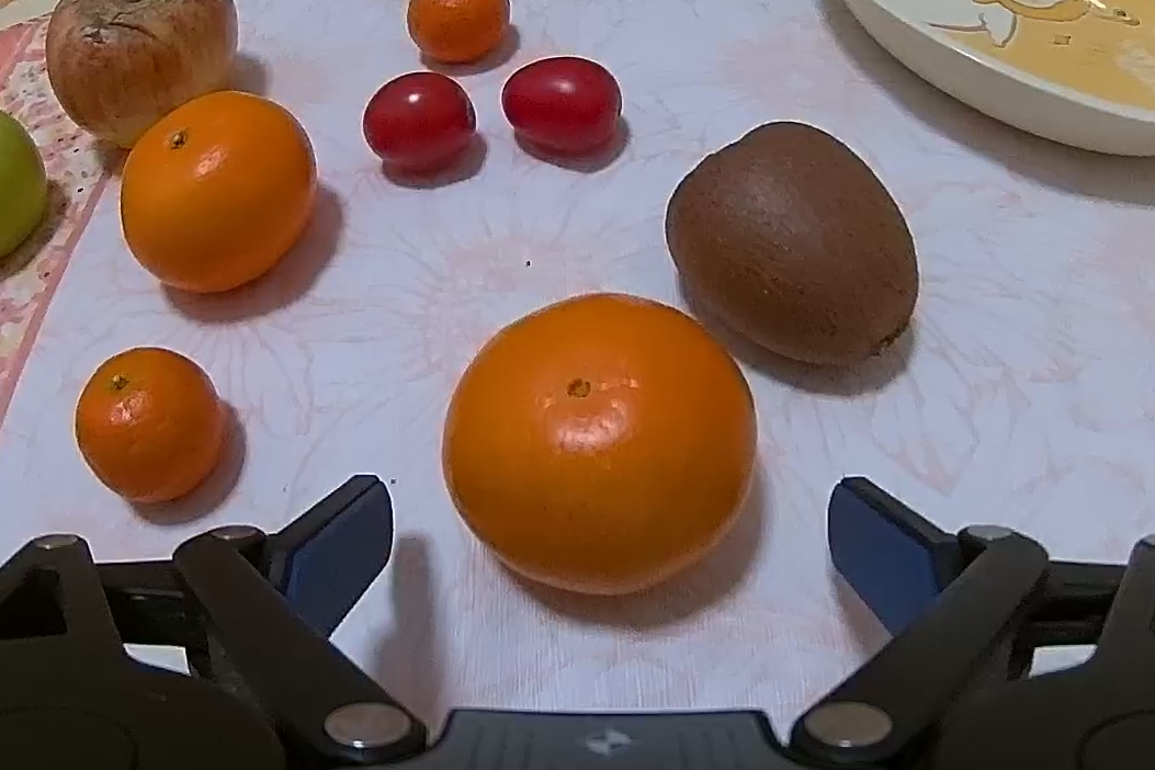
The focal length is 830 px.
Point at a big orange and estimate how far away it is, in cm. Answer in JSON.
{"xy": [600, 443], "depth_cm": 13.5}
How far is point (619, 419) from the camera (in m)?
0.14
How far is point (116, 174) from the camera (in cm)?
25.6
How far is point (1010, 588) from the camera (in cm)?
7.8
